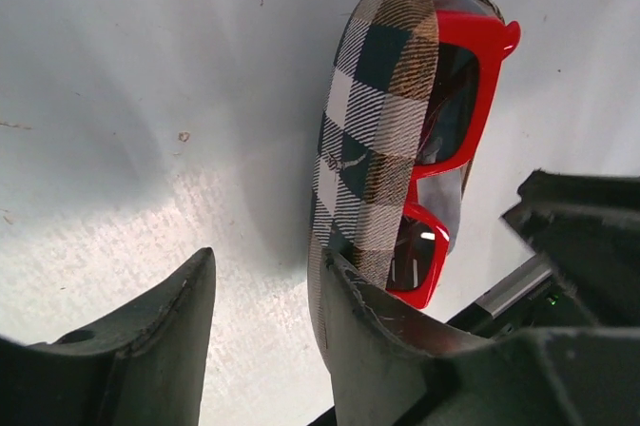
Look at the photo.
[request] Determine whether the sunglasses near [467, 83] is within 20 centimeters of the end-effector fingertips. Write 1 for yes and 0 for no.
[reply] 1
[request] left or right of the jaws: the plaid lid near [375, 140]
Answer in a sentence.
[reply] That's right.
